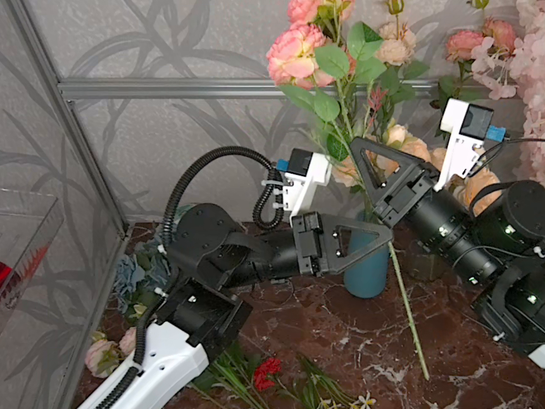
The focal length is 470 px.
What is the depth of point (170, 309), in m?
0.509
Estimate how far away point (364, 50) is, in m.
0.484
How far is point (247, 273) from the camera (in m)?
0.523
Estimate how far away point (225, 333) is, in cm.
50.9
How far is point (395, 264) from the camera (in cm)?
52.4
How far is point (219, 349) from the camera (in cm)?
52.3
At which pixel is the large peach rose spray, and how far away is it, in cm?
(397, 136), 56.2 cm
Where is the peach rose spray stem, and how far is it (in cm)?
(396, 44), 80.7 cm
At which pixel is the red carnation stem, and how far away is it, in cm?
(266, 371), 91.2 cm
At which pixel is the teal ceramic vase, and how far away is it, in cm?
(366, 277), 99.1 cm
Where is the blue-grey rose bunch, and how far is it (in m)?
(147, 268), 1.039 m
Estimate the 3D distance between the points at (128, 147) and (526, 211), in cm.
95.9
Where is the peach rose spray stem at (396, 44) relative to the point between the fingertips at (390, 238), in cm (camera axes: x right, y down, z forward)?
5.2, -35.2, 28.6
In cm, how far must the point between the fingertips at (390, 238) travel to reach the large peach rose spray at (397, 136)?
13.3
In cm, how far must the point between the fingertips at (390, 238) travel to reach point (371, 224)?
2.8
